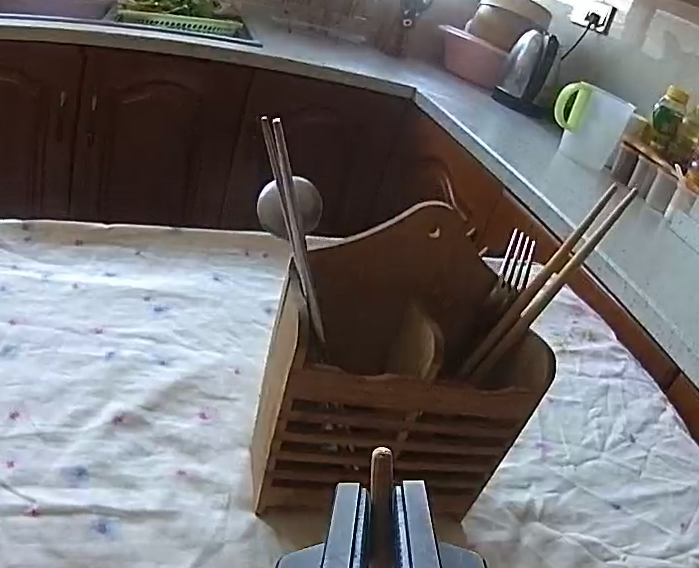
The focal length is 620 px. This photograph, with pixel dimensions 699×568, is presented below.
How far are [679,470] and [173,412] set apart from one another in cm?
43.6

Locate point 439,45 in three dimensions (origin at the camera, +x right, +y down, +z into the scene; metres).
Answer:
(0.258, -0.708, 1.719)

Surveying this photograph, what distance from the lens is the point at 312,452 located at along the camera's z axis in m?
0.32

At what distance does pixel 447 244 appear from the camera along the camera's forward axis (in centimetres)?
34.2

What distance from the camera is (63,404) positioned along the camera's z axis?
1.207 feet

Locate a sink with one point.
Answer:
[24,4]

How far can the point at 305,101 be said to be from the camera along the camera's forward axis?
4.220 feet

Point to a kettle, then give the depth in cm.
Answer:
(529, 72), 143.4 cm

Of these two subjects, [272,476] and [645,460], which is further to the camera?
[645,460]

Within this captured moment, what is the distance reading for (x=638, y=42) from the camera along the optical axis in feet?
4.62

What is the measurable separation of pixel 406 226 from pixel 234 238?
293 millimetres

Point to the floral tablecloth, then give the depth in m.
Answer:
(4, 407), 0.348 m

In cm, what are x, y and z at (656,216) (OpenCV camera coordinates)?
(56.4, -13.5, 104.1)

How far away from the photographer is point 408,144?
132.4 centimetres

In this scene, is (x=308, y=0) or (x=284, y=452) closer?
(x=284, y=452)

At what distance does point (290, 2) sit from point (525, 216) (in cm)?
98.5

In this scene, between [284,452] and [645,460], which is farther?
[645,460]

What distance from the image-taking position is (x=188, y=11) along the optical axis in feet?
4.17

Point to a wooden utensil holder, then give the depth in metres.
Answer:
[404, 407], 0.314 metres

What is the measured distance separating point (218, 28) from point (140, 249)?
0.92 m

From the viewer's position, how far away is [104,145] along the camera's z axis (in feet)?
4.01
